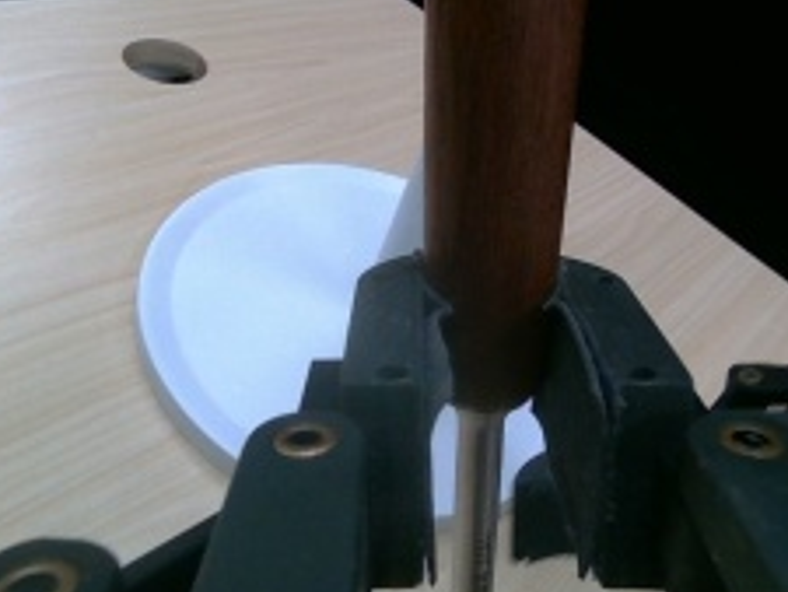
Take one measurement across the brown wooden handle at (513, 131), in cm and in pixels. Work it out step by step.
Real span ≈ 1.6 cm
Opposite edges: (424, 129), (568, 133)
Span in pixels = sqrt((568 - 424)^2 + (133 - 129)^2) = 144 px
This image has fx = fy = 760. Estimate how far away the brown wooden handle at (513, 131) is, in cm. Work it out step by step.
Distance = focal length * real span / span in pixels = 760 * 1.6 / 144 = 8.4 cm
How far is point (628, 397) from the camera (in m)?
0.072
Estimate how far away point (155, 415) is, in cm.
28.6
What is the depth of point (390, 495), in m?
0.073
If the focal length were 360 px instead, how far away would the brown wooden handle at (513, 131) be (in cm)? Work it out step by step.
Distance = focal length * real span / span in pixels = 360 * 1.6 / 144 = 4.0 cm
